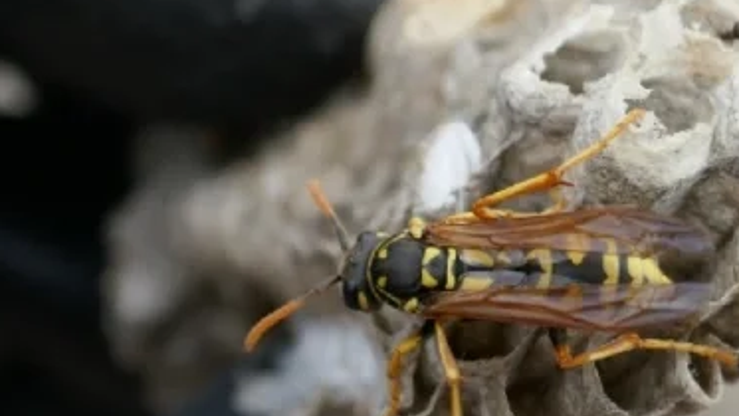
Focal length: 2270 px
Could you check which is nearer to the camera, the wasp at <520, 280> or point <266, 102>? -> the wasp at <520, 280>
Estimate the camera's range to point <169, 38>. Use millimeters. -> roughly 134 millimetres
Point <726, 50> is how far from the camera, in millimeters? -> roughly 109 millimetres
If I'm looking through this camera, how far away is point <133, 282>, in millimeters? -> roughly 148 millimetres
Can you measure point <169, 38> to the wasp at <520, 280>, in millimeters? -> roughly 35 millimetres
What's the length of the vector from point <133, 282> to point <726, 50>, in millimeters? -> roughly 53 millimetres
